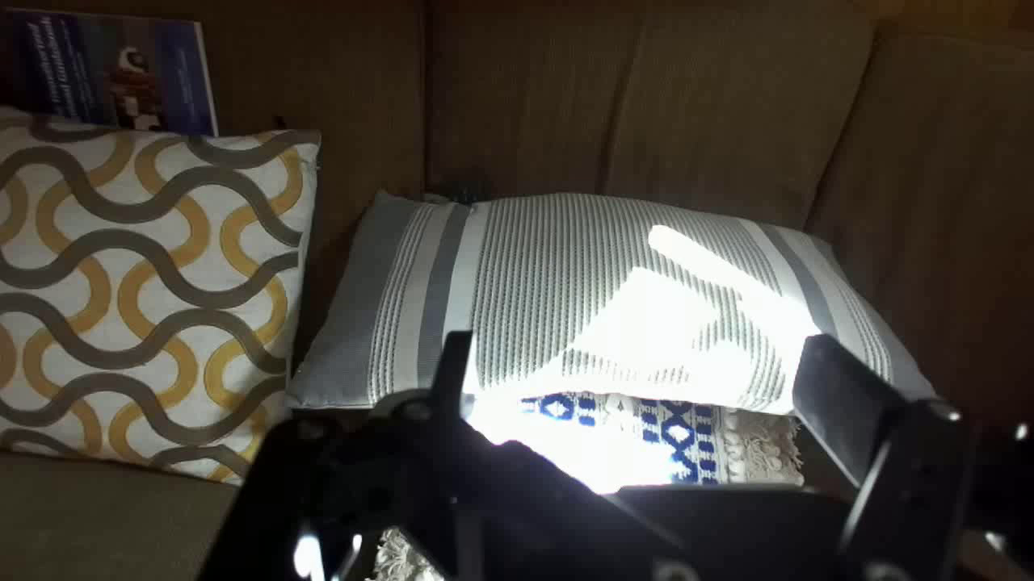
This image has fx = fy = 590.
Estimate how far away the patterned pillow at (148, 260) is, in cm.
72.2
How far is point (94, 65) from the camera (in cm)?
75.5
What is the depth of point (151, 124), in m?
0.782
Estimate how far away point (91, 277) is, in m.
0.693
